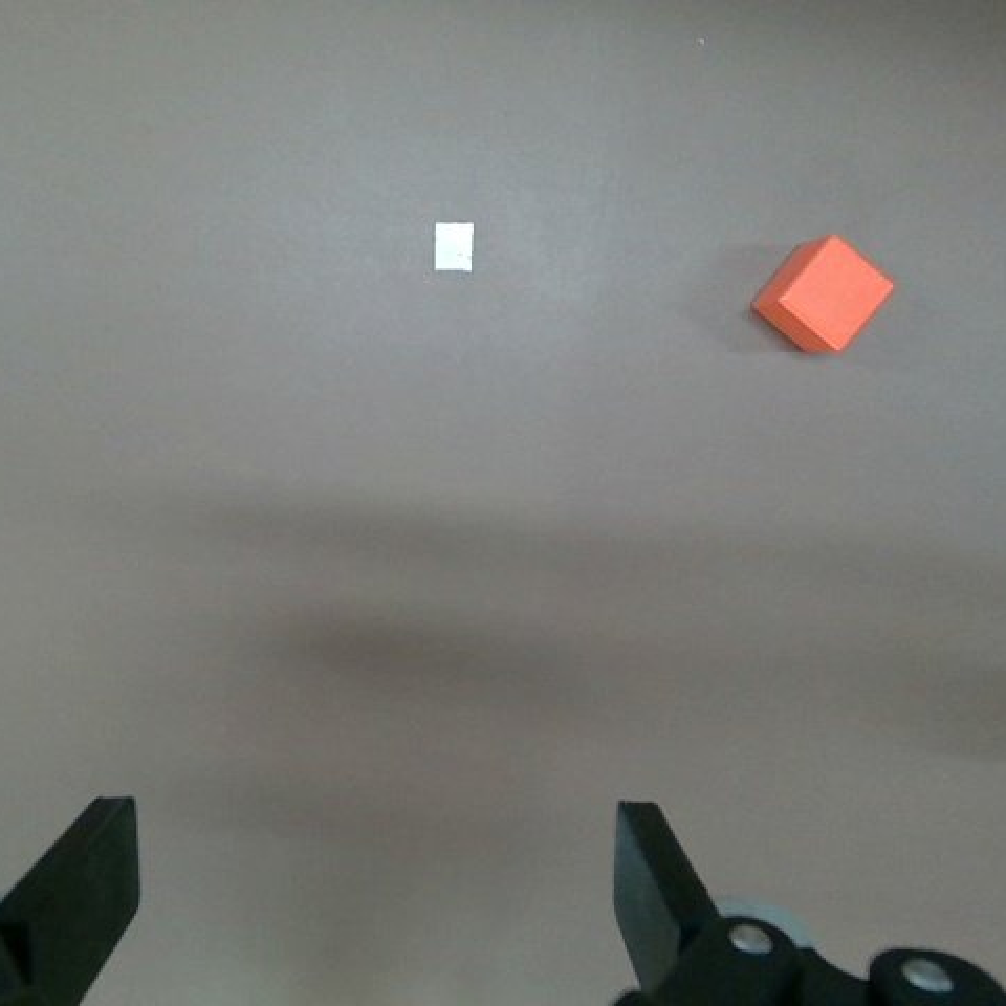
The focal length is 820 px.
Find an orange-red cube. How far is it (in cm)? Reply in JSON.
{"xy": [826, 288], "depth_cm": 47.1}
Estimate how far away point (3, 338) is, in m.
0.536
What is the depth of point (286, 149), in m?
0.506
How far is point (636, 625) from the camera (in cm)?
56.4
